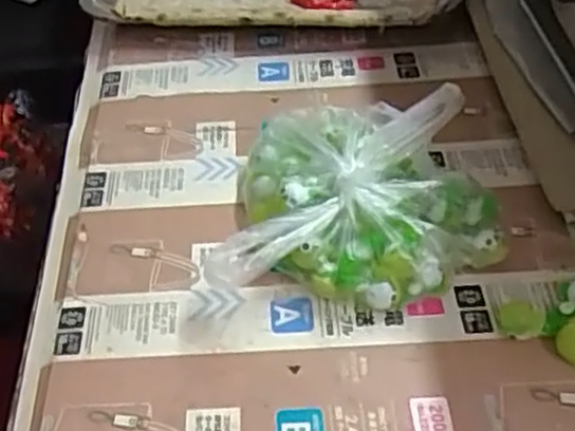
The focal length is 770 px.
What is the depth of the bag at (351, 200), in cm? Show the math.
Edges: (206, 255), (505, 255)
Physical size ≈ 15.2 cm
Apparent size = 505 − 206 = 299 px
Distance = focal length × physical size ÷ apparent size = 770 × 15.2 ÷ 299 = 39.1 cm
